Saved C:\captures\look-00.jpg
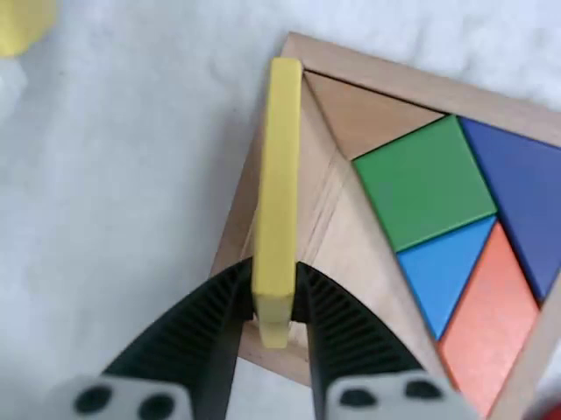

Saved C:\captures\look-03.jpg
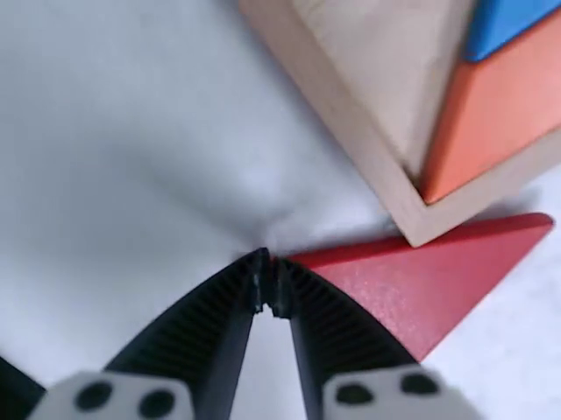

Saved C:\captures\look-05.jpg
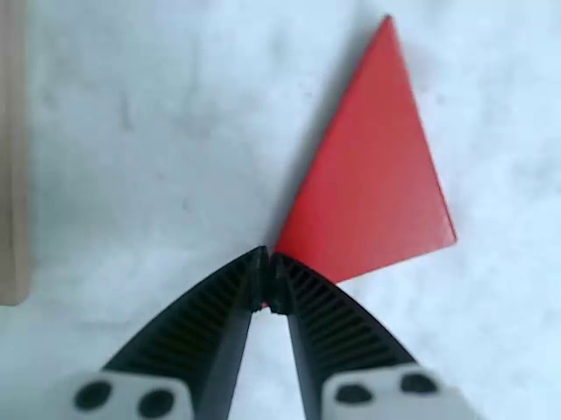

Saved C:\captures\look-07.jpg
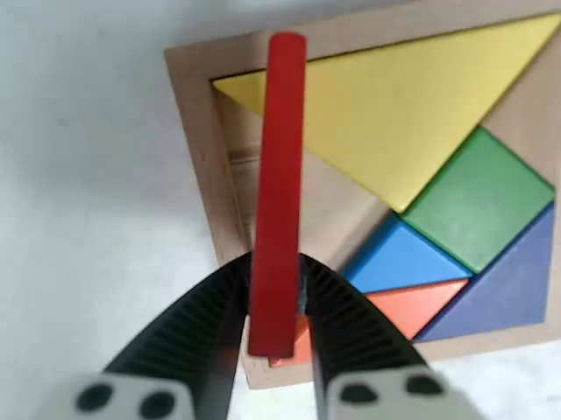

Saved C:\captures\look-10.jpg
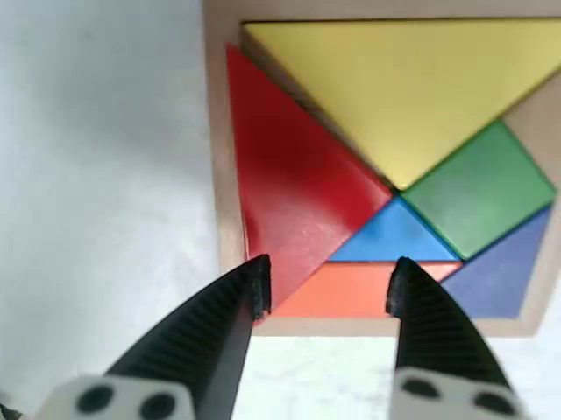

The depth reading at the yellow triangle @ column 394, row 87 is 5.1 in.
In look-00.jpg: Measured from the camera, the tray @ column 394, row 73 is 5.5 in away.
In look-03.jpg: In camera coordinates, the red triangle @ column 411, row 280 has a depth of 5.1 in.
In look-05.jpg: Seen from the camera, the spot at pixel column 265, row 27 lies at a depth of 4.6 in.
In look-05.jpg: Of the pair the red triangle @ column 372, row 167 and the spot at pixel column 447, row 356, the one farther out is the spot at pixel column 447, row 356.
